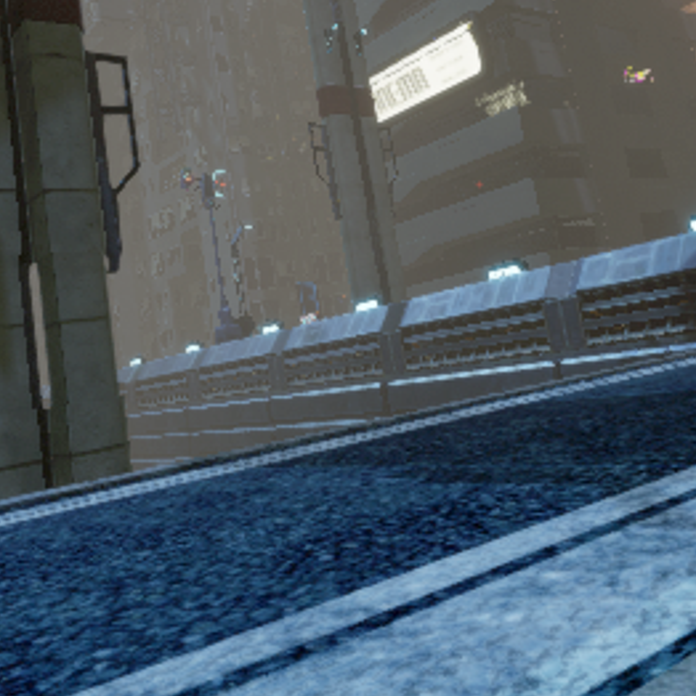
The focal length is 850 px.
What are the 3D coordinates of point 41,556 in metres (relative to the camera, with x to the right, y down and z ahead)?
(-1.08, 0.71, 3.11)

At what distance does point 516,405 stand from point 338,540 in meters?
4.08

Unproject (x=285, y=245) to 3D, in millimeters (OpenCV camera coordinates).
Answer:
(-4591, -7689, 60915)

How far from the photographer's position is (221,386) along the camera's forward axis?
32.0 m

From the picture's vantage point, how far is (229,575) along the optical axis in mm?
2339

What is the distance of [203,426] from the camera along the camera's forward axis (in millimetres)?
32464

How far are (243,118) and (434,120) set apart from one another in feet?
75.5

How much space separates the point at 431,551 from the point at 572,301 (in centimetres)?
1766

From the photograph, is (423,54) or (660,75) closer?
(423,54)

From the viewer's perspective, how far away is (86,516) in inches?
158

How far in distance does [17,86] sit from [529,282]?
12.8 meters

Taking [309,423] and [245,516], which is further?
[309,423]

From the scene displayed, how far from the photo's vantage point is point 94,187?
11.9 metres

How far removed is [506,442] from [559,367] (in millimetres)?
15637

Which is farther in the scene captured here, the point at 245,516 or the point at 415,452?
the point at 415,452

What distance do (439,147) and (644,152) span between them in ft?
32.0

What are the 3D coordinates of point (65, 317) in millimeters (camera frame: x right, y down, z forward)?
(-3874, -477, 11546)

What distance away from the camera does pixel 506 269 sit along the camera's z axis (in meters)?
22.7

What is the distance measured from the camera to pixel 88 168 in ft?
38.9

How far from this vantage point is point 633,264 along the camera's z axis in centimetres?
1821

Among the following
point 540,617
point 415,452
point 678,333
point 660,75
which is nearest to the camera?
point 540,617

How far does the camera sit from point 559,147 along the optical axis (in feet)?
116

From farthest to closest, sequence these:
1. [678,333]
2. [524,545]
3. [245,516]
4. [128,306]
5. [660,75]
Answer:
1. [128,306]
2. [660,75]
3. [678,333]
4. [245,516]
5. [524,545]
